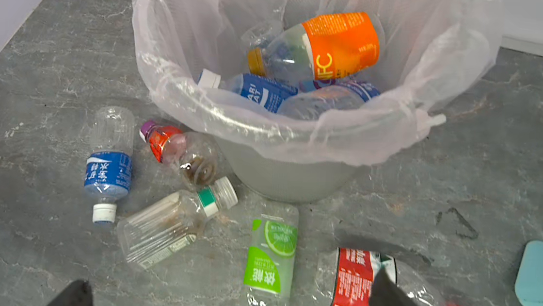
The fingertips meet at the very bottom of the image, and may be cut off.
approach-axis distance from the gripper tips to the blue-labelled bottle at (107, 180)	31.4 cm
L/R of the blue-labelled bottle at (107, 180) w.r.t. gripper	left
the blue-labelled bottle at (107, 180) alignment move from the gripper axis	left: 17.1 cm, then down: 20.2 cm
